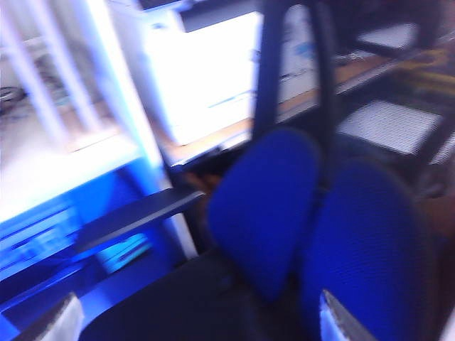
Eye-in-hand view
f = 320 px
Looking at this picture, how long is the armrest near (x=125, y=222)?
Maybe 25.0 centimetres.
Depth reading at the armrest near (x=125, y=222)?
Roughly 63.2 centimetres from the viewpoint.
